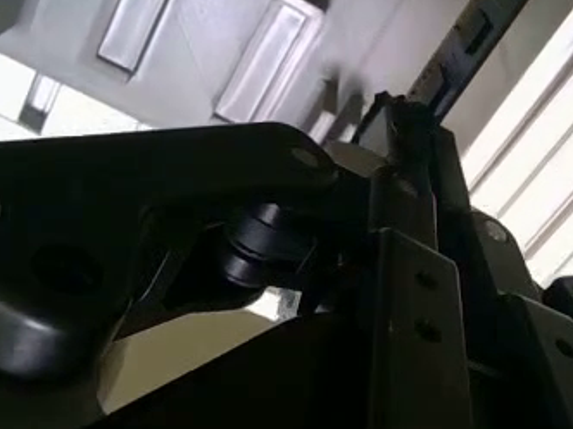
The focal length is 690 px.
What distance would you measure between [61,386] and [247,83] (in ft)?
0.581

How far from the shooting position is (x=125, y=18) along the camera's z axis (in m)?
0.231

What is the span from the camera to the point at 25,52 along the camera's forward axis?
0.814 ft

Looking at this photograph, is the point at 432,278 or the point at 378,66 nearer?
the point at 432,278

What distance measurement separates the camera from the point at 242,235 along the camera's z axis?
0.106 m

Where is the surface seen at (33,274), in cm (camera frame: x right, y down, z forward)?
(-2.5, 0.6, 7.3)

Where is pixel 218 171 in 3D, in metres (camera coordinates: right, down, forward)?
(-0.009, -0.006, 0.097)

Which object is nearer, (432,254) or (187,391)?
(187,391)

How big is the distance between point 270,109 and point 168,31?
44 millimetres

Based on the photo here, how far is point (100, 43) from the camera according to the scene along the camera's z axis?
0.236 meters

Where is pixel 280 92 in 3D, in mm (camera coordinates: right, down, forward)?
(-2, -43, 241)

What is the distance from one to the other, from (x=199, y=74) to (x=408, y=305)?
0.178 m

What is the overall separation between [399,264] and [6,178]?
1.93 inches

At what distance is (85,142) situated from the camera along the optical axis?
0.092 meters

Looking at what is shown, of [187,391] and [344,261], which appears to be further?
[344,261]

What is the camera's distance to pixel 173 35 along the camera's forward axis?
0.785ft

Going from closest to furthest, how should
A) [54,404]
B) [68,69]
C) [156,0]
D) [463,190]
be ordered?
[54,404] → [463,190] → [156,0] → [68,69]

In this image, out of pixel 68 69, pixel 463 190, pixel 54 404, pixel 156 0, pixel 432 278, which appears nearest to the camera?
pixel 54 404

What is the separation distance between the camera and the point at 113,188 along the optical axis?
0.284 feet

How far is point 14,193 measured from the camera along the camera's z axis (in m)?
0.080

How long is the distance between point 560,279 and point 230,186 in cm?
5.7

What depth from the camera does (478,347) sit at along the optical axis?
9.9 centimetres

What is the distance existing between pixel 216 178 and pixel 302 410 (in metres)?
0.035
